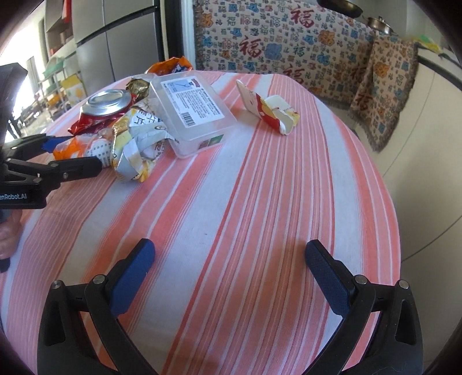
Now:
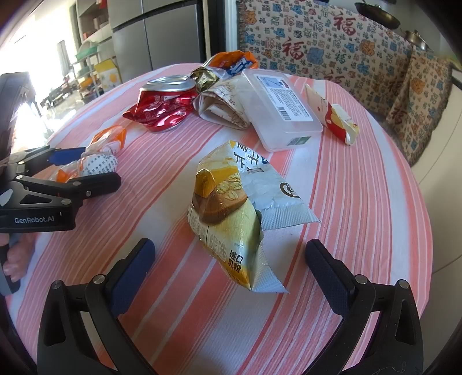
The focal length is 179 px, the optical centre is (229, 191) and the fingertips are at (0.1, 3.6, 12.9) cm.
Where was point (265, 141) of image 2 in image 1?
[178, 148]
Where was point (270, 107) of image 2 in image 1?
[172, 116]
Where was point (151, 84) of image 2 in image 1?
[88, 105]
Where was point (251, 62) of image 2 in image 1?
[186, 67]
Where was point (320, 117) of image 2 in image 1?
[254, 110]
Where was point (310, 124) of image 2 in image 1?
[220, 122]
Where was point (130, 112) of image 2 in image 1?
[72, 130]
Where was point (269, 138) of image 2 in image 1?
[180, 146]
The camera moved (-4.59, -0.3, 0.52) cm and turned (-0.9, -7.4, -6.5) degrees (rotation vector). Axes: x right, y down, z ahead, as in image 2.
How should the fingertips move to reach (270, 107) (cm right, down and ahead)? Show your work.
Same point in image 1: (172, 116)
Lens distortion: too large to triangulate
Estimated depth ≈ 13.7 cm
Right of the camera ≈ 3.5 cm
Down from the camera ≈ -7.1 cm
Offset = (right, down, depth) - fingertips = (3.5, -7.1, 13.7) - (0.1, 3.6, 12.9) = (3.4, -10.7, 0.8) cm
If I closed now, would that point be between the fingertips? no
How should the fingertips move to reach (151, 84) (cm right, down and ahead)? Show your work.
Same point in image 1: (88, 105)
Lens distortion: too large to triangulate
Estimated depth ≈ 15.6 cm
Right of the camera ≈ -8.4 cm
Down from the camera ≈ -11.8 cm
Offset = (right, down, depth) - fingertips = (-8.4, -11.8, 15.6) - (0.1, 3.6, 12.9) = (-8.5, -15.4, 2.7) cm
If I closed now, would that point be between the fingertips? no
